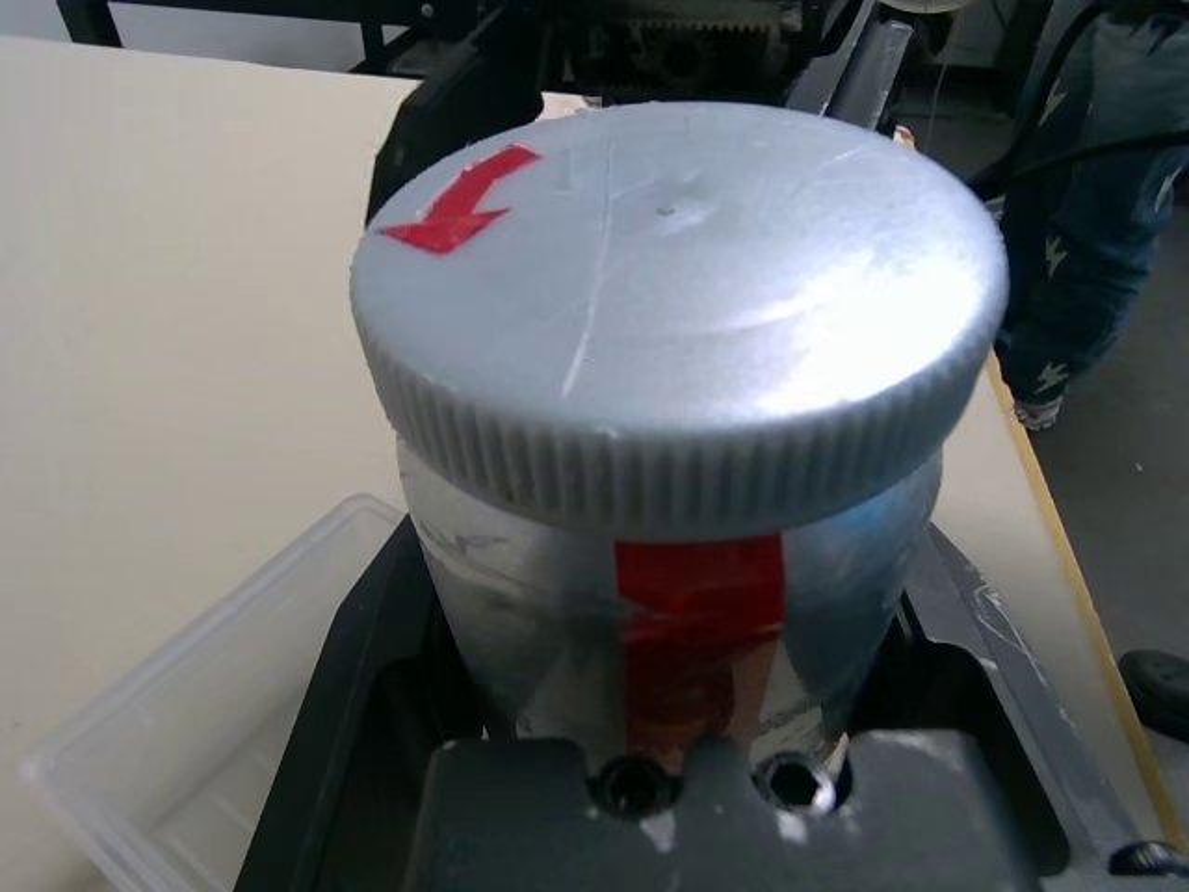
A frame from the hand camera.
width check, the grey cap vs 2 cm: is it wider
yes

